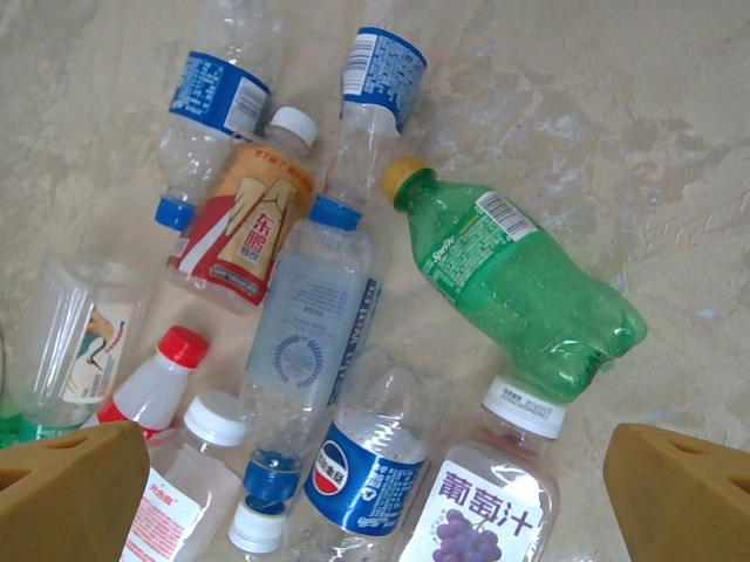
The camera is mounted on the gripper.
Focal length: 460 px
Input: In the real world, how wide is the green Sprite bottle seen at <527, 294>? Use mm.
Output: around 59 mm
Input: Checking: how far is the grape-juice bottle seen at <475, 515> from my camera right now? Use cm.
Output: around 23.0 cm
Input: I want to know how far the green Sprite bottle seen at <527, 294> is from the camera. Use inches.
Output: around 8.5 in
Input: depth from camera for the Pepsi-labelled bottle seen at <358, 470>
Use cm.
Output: around 23.1 cm
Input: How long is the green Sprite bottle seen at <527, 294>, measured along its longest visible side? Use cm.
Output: around 15.6 cm
